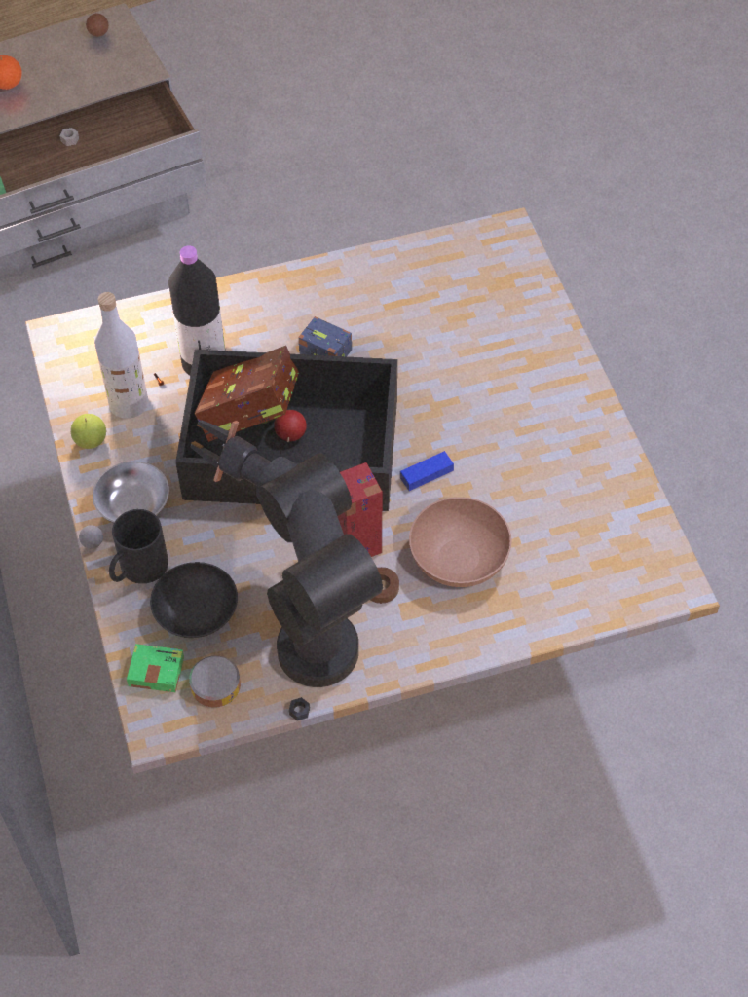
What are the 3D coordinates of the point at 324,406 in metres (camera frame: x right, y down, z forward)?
(-0.094, -0.176, 3.122)

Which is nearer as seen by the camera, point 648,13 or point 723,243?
point 723,243

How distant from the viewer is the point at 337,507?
2687 mm

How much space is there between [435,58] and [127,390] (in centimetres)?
212.0

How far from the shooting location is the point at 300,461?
3.051m

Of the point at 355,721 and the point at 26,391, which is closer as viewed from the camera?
the point at 355,721

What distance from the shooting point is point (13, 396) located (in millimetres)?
4065

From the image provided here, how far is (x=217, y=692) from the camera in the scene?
2.743 m

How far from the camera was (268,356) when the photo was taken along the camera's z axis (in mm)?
3021

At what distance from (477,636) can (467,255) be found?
890 millimetres

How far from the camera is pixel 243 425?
2898mm

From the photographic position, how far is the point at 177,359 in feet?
10.475

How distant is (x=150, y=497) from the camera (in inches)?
118.32

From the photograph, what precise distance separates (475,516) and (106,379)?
72.9 cm

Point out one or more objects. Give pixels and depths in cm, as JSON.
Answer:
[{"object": "bowl", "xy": [194, 600], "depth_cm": 288.1}, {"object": "nut", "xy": [301, 714], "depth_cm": 274.0}]

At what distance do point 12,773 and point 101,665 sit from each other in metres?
0.814

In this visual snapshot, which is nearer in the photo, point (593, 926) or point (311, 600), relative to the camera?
point (311, 600)

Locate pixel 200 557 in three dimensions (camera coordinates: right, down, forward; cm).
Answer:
(-31.2, 10.6, 293.6)
